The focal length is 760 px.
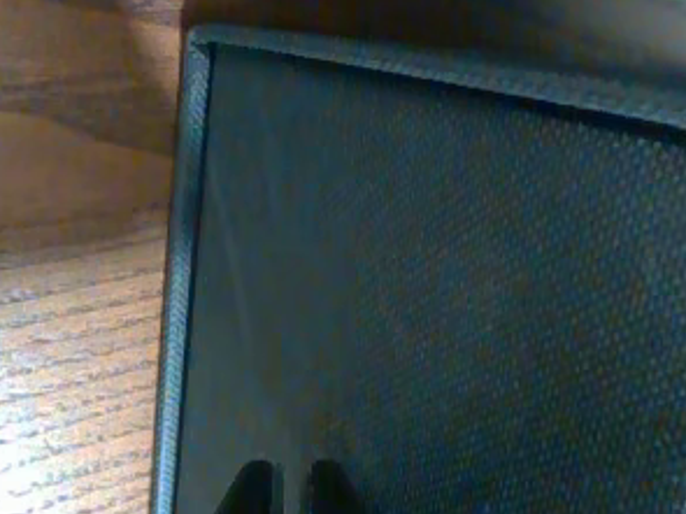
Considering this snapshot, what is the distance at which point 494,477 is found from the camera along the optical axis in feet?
0.261

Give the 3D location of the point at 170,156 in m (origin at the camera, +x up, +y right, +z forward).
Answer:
(0.015, -0.026, 0.113)

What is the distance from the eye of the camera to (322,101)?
0.092 m

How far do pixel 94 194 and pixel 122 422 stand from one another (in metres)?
0.040

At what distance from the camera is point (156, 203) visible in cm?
11.4

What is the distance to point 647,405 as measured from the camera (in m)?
0.067

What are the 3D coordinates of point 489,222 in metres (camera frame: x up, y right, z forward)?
(0.003, 0.014, 0.075)

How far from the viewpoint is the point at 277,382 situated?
0.105 meters

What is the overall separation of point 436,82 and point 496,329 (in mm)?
26

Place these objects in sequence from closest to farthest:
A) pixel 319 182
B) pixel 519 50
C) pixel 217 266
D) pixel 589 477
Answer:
pixel 589 477 < pixel 319 182 < pixel 217 266 < pixel 519 50

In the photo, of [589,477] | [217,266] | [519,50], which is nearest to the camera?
[589,477]

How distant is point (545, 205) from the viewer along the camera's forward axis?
0.070 m

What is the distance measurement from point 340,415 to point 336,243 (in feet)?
0.070

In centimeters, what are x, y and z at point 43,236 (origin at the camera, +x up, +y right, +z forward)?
(0.3, -4.2, 10.3)

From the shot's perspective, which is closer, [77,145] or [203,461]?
[77,145]

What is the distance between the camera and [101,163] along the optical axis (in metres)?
0.105

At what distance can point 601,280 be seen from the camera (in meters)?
0.068

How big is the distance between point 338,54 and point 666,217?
0.040 m

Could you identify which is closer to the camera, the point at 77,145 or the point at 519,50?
the point at 77,145

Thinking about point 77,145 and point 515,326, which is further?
point 77,145

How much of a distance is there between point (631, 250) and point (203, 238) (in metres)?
0.068

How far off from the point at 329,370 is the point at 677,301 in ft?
0.147

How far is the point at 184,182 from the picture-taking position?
113 mm
